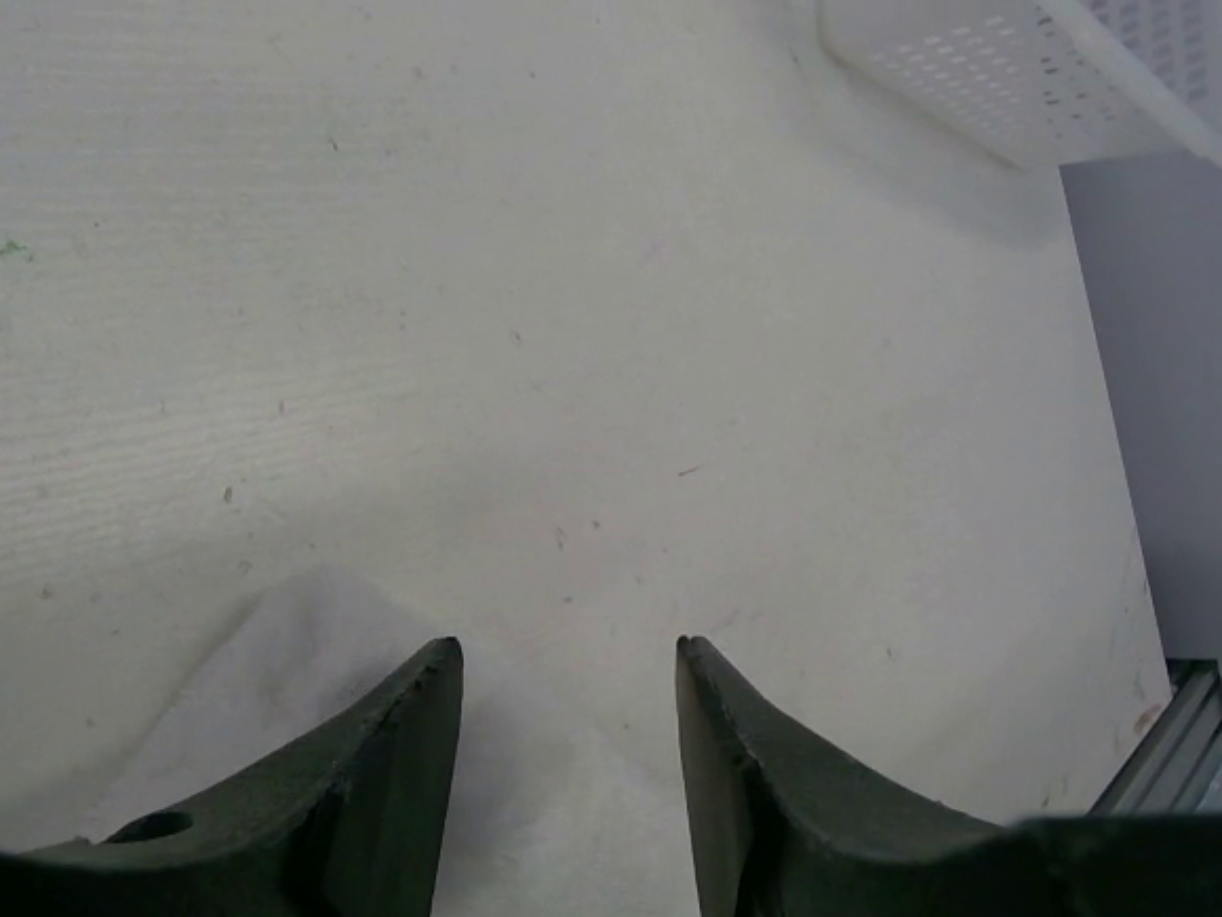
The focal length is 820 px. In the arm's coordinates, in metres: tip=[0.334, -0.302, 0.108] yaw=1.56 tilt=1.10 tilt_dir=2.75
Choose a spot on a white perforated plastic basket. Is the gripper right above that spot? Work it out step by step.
White perforated plastic basket: pixel (1054, 83)
Going straight down, the gripper lands at: (376, 638)
Error right in the image ≈ 0.270 m
Error up in the image ≈ 0.243 m
Image right, in the arm's axes = (cos(yaw), sin(yaw)) = (cos(1.56), sin(1.56)) = (0.011, 1.000)
Image up, in the arm's axes = (-sin(yaw), cos(yaw)) = (-1.000, 0.011)
Move = error right × image right + error up × image up = 0.270 × (0.011, 1.000) + 0.243 × (-1.000, 0.011) = (-0.240, 0.273) m
Goal = tip + move = (0.334, -0.302) + (-0.240, 0.273) = (0.094, -0.029) m
Distance to move = √((-0.240)² + 0.273²) = 0.363 m
Lined up (within 0.02 m)? 0.363 ≥ 0.02, so no
